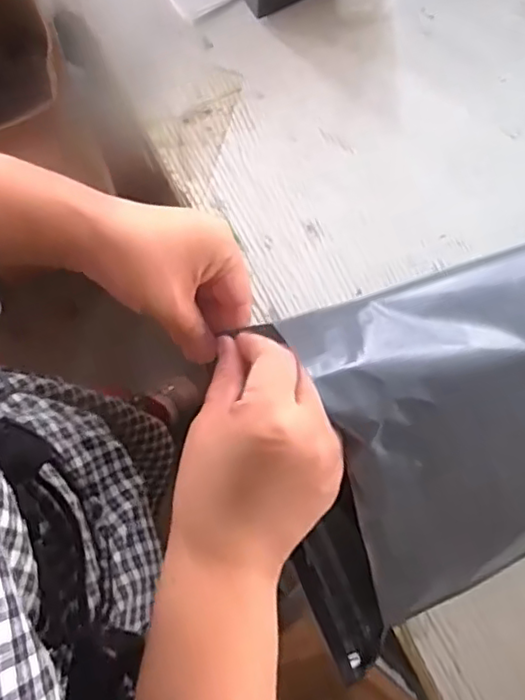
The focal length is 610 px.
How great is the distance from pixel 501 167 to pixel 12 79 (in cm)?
122.3

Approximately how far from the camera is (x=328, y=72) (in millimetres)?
518

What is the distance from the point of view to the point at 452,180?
20.25 inches

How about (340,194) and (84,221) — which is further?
(340,194)

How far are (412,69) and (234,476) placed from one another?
40.1cm

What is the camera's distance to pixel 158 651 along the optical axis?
310 mm

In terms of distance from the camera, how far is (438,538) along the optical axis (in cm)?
39.9

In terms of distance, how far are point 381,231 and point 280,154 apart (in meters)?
0.108

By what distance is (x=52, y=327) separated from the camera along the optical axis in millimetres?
1321

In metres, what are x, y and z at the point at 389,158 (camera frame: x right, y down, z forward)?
(0.109, -0.169, 0.513)

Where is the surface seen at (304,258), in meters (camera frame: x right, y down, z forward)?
(0.034, -0.081, 0.505)

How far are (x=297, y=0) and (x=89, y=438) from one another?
0.437m

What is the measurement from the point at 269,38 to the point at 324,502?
1.330ft

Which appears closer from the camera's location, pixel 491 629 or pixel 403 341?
pixel 403 341

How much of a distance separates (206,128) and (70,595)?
1.188 ft

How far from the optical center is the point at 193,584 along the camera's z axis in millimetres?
314

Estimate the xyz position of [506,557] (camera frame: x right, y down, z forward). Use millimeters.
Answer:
(150, 121, 428)

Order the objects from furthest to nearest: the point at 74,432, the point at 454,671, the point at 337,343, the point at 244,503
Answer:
1. the point at 74,432
2. the point at 454,671
3. the point at 337,343
4. the point at 244,503

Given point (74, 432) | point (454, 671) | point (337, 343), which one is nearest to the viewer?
point (337, 343)

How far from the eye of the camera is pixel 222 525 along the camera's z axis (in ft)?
1.039

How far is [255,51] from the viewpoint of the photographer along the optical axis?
0.516 m

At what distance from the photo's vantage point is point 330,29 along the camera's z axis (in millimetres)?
521

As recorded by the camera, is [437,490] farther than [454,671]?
No
